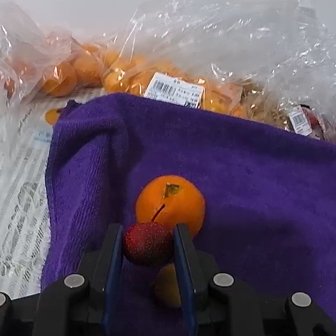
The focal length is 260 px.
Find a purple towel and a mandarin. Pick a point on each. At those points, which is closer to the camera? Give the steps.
Purple towel: pixel (257, 168), depth ≈ 23.7 cm
Mandarin: pixel (170, 204), depth ≈ 14.3 cm
Compare the depths: 14.3 < 23.7
Closer: mandarin
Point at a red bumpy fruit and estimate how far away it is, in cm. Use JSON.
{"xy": [149, 244], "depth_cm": 11.1}
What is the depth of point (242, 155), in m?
0.24
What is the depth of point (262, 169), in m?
0.24
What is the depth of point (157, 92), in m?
0.27
